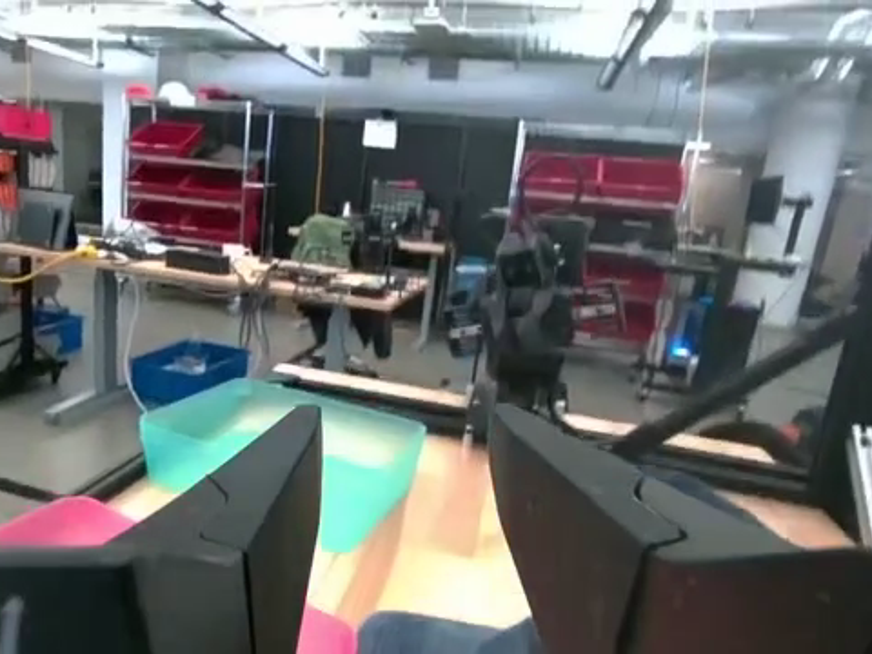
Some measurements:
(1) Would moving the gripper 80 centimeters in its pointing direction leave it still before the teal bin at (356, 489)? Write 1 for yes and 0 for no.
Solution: 0
